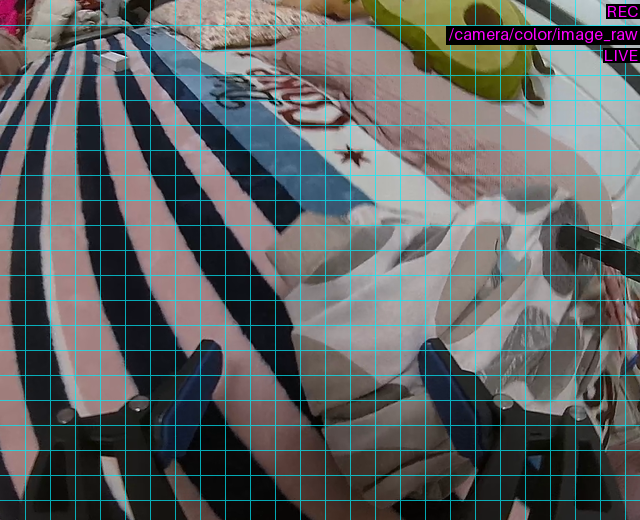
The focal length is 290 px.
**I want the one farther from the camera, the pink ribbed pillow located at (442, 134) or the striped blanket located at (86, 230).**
pink ribbed pillow

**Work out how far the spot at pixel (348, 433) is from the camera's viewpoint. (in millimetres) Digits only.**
102

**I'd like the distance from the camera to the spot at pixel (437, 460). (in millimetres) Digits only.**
86

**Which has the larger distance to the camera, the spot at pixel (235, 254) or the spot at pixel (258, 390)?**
spot at pixel (235, 254)

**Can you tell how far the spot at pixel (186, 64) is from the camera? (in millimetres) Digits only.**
392

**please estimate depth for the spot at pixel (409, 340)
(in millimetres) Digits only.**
111

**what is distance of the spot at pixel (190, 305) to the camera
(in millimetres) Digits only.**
152

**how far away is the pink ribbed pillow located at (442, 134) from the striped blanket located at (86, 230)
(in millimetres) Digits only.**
365

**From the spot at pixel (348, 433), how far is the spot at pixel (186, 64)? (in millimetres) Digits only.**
567

